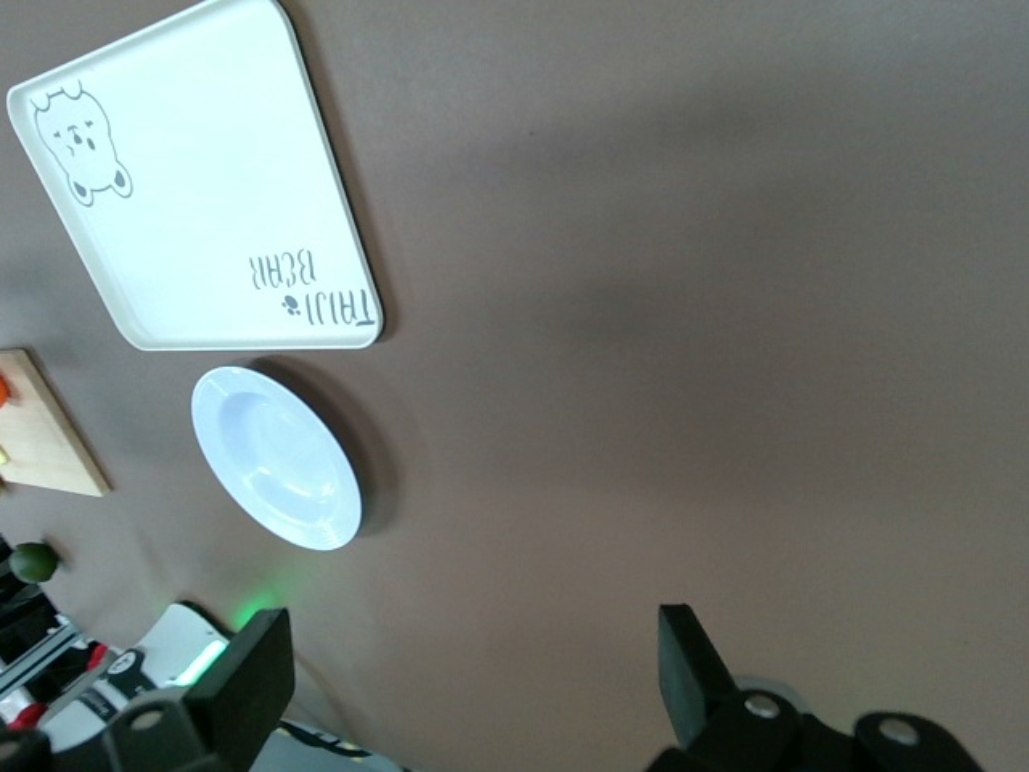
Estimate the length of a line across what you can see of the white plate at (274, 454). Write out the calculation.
Physical size ≈ 21.7 cm
Edges: (199, 380), (354, 535)
Apparent size = √((354 - 199)² + (535 - 380)²) = 219 px
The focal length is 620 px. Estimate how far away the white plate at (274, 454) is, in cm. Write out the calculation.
Distance from the camera = focal length × physical size / apparent size = 620 × 21.7 / 219 = 61.4 cm
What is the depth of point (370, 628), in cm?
76.7
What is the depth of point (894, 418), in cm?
36.1
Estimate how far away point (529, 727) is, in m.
0.706
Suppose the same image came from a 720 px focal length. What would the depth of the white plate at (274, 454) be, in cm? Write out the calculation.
Distance from the camera = focal length × physical size / apparent size = 720 × 21.7 / 219 = 71.3 cm
